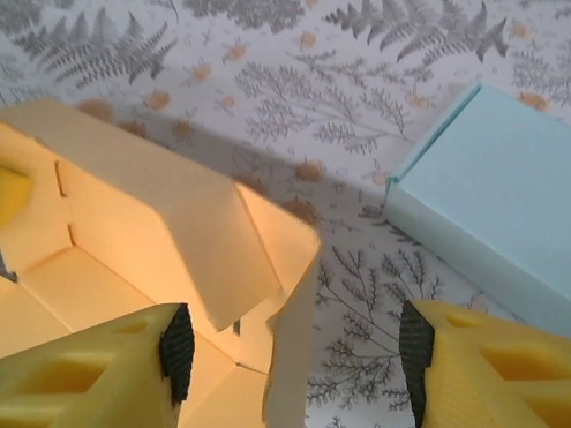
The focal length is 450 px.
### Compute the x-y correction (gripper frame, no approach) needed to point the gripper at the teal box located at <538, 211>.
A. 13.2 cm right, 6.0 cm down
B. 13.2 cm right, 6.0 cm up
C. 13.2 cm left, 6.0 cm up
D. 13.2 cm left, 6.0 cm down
A.

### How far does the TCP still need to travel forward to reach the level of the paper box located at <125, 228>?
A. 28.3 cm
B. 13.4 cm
B.

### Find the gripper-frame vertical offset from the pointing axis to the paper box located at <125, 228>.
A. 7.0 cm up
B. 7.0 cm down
B.

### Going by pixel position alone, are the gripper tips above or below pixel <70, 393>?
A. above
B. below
A.

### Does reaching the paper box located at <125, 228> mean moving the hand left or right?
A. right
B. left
B.

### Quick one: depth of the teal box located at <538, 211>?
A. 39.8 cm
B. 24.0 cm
B.

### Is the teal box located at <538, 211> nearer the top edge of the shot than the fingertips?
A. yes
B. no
A.

